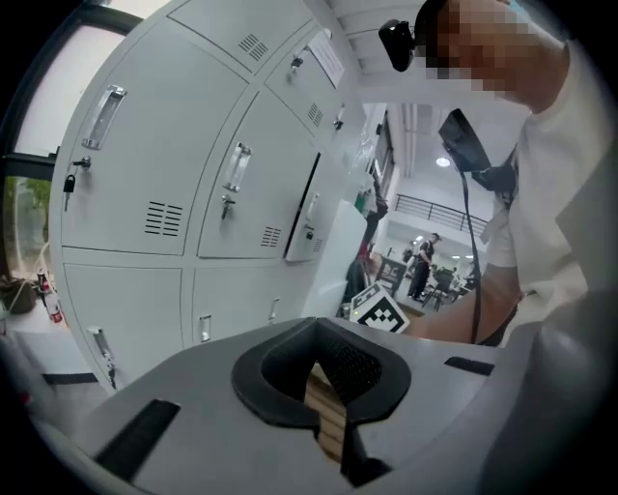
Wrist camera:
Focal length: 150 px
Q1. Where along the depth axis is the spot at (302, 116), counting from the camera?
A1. 37.6 centimetres

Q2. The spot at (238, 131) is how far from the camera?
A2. 26.0 centimetres

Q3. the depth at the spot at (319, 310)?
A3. 87.7 centimetres

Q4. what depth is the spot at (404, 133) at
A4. 360.4 centimetres

